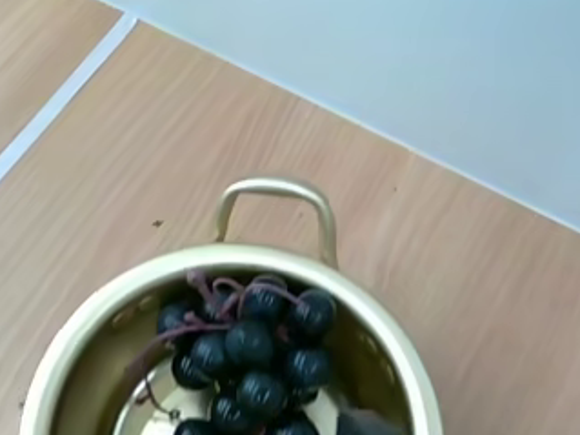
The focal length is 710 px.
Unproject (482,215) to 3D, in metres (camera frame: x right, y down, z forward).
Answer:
(0.105, -0.001, 0.399)

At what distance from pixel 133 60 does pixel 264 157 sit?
0.11 meters

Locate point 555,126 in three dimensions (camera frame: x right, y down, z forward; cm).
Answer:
(12.2, -4.2, 34.1)

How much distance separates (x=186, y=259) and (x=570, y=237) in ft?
0.70

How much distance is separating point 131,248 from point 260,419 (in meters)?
0.14

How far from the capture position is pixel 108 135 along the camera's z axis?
1.387 feet

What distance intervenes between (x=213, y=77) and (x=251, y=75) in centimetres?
2.4

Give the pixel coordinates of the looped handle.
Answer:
(270, 197)

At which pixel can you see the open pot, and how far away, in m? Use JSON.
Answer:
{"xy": [59, 404], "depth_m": 0.279}

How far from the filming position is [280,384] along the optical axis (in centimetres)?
29.0

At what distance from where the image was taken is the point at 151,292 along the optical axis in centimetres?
30.3

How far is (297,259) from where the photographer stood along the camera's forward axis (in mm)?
303

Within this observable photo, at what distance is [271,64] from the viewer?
1.406ft

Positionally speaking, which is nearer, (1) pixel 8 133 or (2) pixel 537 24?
(2) pixel 537 24

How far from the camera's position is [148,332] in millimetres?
317

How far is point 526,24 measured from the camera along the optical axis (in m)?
0.30

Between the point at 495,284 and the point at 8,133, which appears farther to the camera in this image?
the point at 8,133

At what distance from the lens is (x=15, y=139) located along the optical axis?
421 millimetres

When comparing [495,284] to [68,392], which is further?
[495,284]
